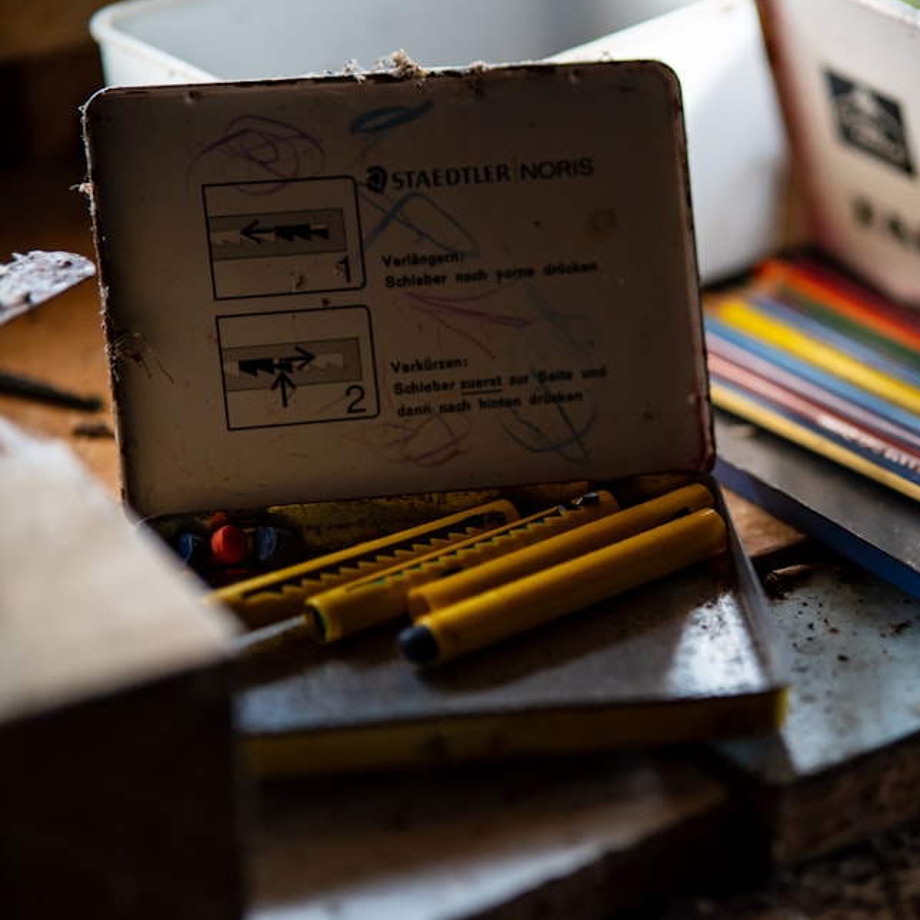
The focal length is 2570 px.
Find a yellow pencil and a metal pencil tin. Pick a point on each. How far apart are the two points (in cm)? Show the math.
Yellow pencil: pixel (563, 589), depth ≈ 58.3 cm
Metal pencil tin: pixel (427, 376), depth ≈ 60.9 cm
Gap across the image ≈ 5.9 cm
Depth gap = 60.9 − 58.3 = 2.6 cm
Straight-line distance = √(gap across the image² + depth gap²) = √(5.9² + 2.6²) = 6.4 cm
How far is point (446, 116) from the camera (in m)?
0.596
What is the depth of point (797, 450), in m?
0.682
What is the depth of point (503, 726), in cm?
55.7
